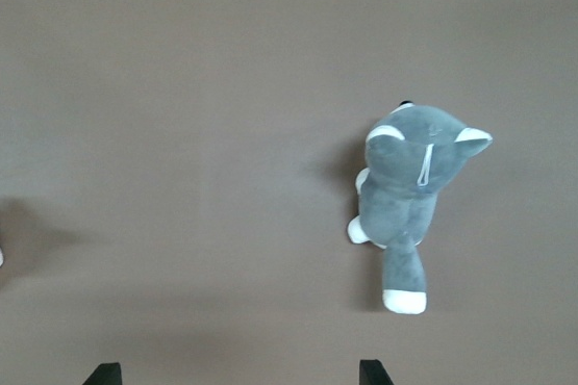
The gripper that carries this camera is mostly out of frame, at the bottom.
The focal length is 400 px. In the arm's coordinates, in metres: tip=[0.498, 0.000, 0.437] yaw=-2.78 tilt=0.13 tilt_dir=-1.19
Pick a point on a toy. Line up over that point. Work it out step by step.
Toy: pixel (417, 149)
Where the gripper would land: (259, 266)
Offset right in the picture ≈ 0.182 m
Offset up in the picture ≈ 0.145 m
Picture right, in the arm's axes = (cos(yaw), sin(yaw)) = (cos(-2.78), sin(-2.78)) = (-0.935, -0.354)
Picture up, in the arm's axes = (-sin(yaw), cos(yaw)) = (0.354, -0.935)
Move = offset right × picture right + offset up × picture up = 0.182 × (-0.935, -0.354) + 0.145 × (0.354, -0.935) = (-0.119, -0.200) m
Goal = tip + move = (0.498, 0.000) + (-0.119, -0.200) = (0.379, -0.200) m
Length of the move = √((-0.119)² + (-0.200)²) = 0.233 m
Lined up to begin with (within 0.02 m)? 0.233 ≥ 0.02, so no
